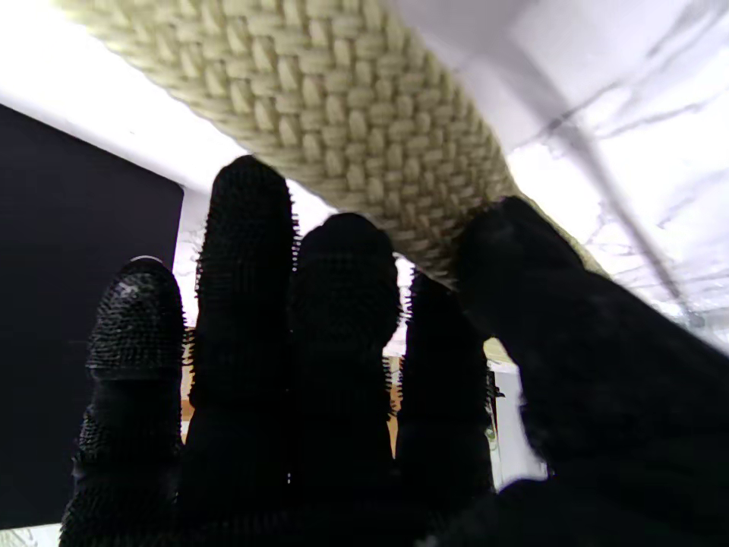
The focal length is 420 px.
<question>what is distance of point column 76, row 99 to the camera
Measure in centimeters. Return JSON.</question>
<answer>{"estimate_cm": 14.0}</answer>
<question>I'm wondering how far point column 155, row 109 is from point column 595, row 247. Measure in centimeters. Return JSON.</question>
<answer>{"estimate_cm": 26.4}</answer>
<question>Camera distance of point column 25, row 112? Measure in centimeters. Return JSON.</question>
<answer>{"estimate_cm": 14.4}</answer>
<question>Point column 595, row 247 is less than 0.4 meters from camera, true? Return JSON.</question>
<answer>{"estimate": true}</answer>
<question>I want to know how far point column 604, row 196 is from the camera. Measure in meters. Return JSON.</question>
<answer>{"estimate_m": 0.218}</answer>
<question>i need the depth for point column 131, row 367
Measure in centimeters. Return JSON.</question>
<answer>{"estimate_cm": 9.1}</answer>
